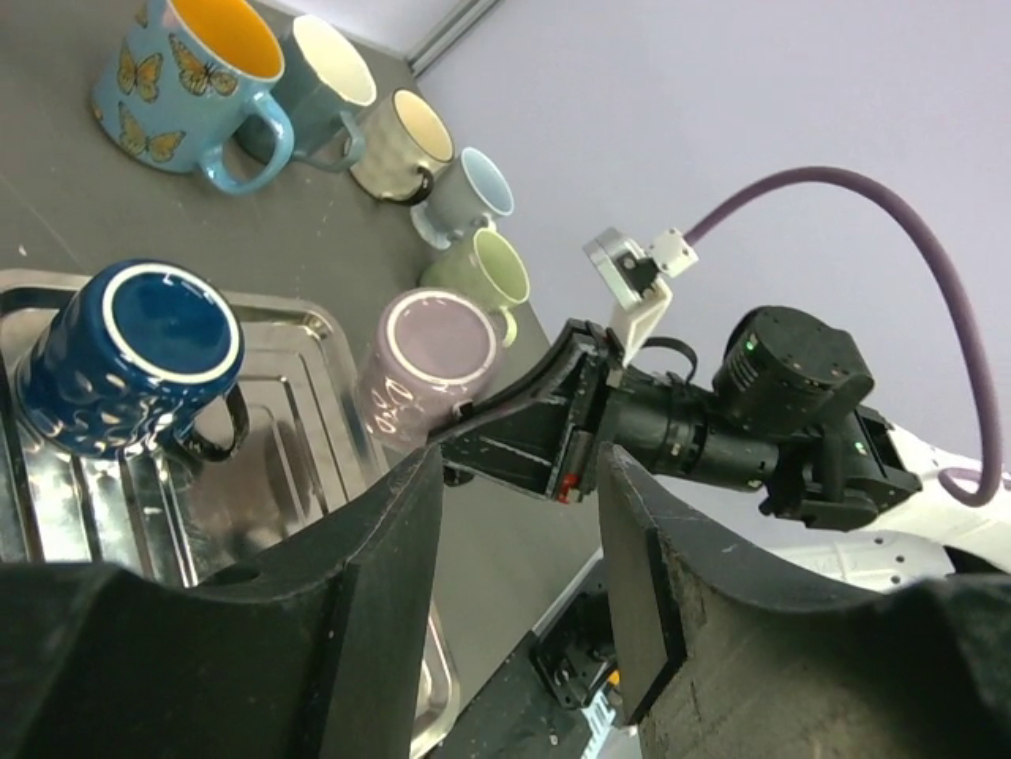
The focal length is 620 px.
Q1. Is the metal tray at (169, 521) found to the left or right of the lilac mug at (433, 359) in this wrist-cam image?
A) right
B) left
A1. B

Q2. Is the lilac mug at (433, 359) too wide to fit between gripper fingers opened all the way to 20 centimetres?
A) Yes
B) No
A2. B

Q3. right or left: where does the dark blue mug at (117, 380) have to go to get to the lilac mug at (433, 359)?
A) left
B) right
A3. B

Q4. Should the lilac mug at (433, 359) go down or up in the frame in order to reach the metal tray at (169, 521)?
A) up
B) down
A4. B

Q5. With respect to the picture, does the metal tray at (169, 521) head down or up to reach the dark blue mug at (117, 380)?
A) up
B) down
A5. A

